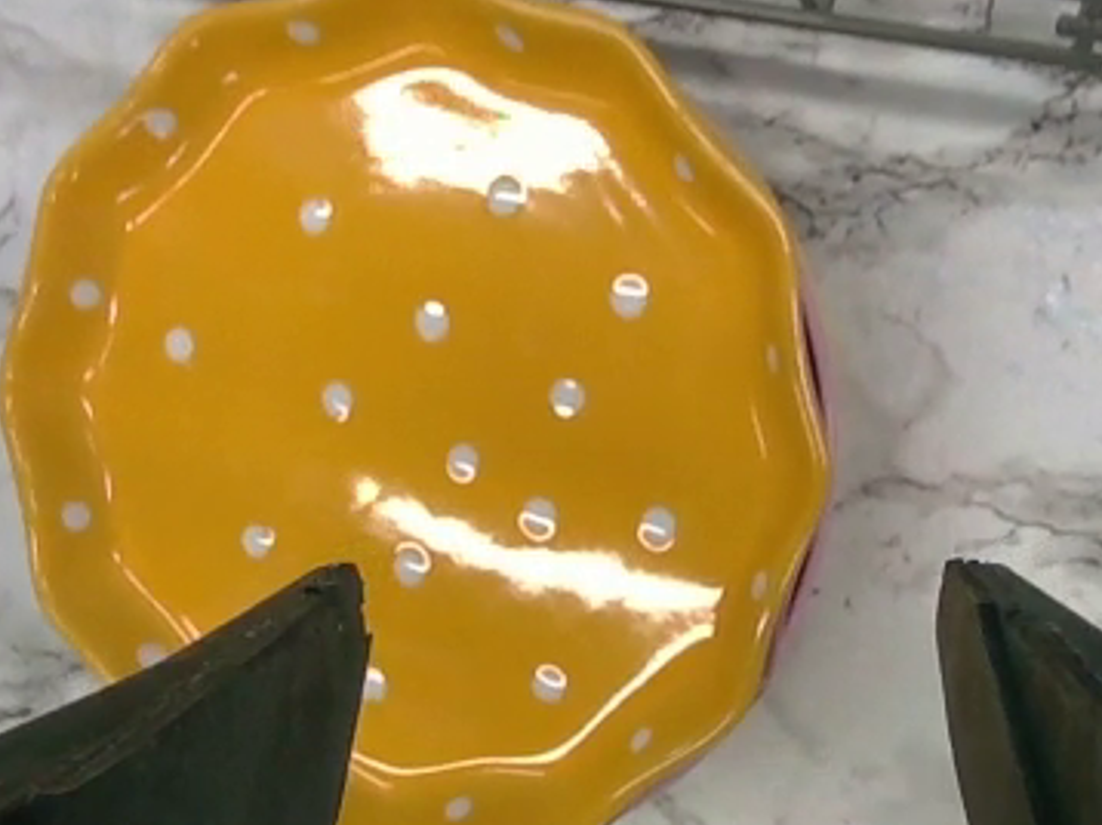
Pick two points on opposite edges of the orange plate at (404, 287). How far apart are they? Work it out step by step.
Real size ≈ 19.3 cm
Edges: (103, 120), (754, 700)
Size in the image = sqrt((754 - 103)^2 + (700 - 120)^2) = 872 px
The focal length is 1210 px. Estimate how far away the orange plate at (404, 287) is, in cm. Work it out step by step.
Distance from the camera = focal length * real size / size in the image = 1210 * 19.3 / 872 = 26.8 cm
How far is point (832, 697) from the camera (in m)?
0.310
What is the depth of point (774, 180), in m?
0.303
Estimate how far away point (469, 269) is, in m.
0.267
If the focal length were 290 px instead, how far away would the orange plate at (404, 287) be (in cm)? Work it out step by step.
Distance from the camera = focal length * real size / size in the image = 290 * 19.3 / 872 = 6.4 cm
